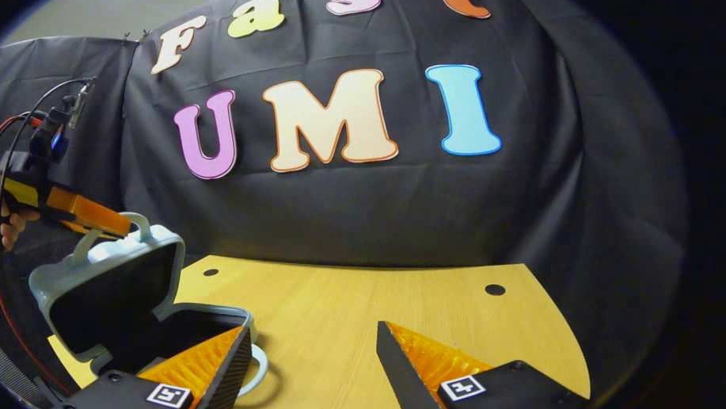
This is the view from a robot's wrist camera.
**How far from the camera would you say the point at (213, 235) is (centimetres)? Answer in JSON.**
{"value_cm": 76.7}

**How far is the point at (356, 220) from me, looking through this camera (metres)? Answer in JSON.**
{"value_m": 0.715}

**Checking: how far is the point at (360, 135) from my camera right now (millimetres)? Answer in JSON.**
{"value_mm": 663}

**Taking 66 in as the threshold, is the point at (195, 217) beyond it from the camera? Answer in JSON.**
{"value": false}

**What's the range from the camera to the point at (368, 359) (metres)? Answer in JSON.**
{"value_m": 0.375}

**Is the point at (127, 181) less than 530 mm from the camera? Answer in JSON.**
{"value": false}

